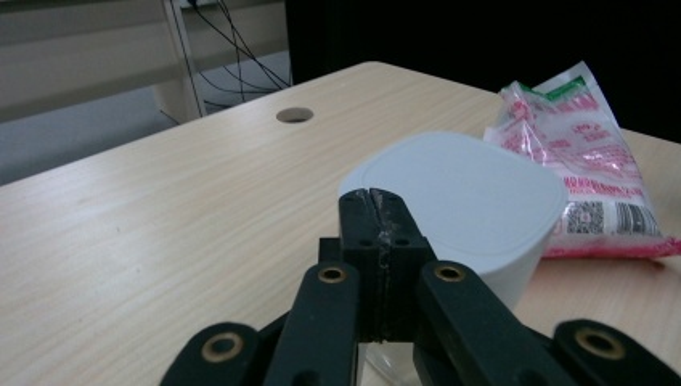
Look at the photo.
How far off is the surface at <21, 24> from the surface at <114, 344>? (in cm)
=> 144.8 centimetres
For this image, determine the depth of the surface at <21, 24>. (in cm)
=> 113.6 centimetres
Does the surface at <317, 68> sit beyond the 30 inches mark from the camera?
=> yes
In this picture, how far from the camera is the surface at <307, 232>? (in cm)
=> 28.3 centimetres
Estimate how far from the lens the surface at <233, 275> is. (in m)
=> 0.249 metres
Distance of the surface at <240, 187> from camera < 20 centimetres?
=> no
